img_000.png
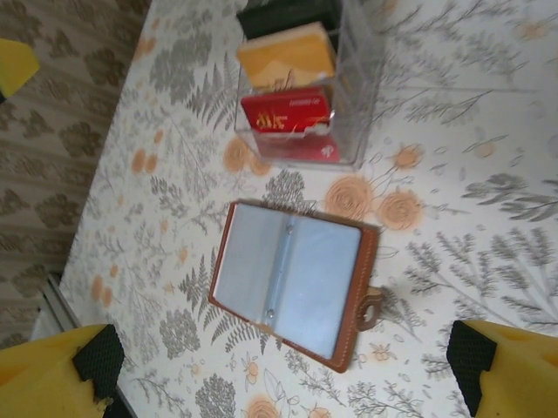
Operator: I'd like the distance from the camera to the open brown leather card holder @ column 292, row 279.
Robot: About 27.1 centimetres.
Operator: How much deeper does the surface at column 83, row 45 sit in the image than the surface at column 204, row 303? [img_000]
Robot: About 24.0 centimetres.
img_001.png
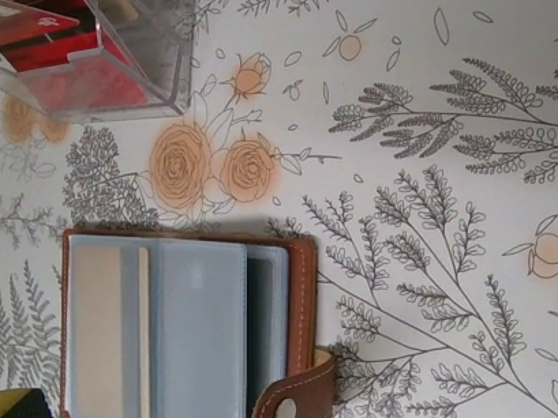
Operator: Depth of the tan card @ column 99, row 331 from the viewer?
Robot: About 26.4 centimetres.
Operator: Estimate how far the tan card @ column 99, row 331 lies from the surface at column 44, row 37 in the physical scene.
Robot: About 13.9 centimetres.
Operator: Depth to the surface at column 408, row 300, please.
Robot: About 18.0 centimetres.
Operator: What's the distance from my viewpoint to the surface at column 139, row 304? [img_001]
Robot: About 24.6 centimetres.
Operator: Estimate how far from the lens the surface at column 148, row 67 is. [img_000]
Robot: About 54.2 centimetres.
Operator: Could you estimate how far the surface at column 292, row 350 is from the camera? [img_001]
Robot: About 20.0 centimetres.
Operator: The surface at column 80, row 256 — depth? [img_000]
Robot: About 57.4 centimetres.
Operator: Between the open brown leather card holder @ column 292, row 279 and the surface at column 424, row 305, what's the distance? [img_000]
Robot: About 9.9 centimetres.
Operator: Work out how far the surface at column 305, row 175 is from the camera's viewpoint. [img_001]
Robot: About 20.7 centimetres.
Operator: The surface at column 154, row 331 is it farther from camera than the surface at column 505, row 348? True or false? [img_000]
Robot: True.
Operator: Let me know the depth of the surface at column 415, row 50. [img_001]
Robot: About 18.0 centimetres.
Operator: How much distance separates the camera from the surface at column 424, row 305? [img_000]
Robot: About 21.5 centimetres.
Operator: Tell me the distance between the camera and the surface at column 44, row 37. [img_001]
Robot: About 24.0 centimetres.
